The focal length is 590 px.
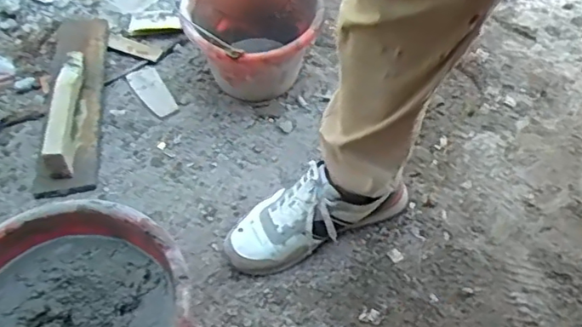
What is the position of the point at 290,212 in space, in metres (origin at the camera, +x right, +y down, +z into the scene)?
(-0.001, 0.069, 0.840)

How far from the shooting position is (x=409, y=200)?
3.003 ft

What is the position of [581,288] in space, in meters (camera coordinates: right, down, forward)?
(0.394, 0.169, 0.806)

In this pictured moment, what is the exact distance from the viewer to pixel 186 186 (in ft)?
3.188

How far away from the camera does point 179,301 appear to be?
617 millimetres

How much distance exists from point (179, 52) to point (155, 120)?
0.188m

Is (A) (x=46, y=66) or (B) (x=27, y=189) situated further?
(A) (x=46, y=66)

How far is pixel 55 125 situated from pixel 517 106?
2.536ft

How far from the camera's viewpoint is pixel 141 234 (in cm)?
68.8

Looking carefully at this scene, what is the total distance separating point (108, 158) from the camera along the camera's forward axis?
3.357 feet

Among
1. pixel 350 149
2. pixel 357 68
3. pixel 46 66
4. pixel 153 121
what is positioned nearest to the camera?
pixel 357 68

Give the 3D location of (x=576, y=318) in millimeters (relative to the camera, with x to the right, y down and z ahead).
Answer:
(377, 205, 784)

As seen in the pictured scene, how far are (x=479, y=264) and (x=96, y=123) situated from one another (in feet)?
2.246

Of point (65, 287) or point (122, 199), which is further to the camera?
point (122, 199)

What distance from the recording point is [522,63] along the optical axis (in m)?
1.087

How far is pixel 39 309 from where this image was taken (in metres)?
0.678

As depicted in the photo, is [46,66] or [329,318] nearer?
[329,318]

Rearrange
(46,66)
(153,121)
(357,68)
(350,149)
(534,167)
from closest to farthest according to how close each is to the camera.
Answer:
(357,68) < (350,149) < (534,167) < (153,121) < (46,66)

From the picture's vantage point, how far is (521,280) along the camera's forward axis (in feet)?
2.669

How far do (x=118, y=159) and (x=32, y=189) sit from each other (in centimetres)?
14.6

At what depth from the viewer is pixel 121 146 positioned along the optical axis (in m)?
1.046

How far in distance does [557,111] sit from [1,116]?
3.233 ft

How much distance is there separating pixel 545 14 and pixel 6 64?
3.612 feet
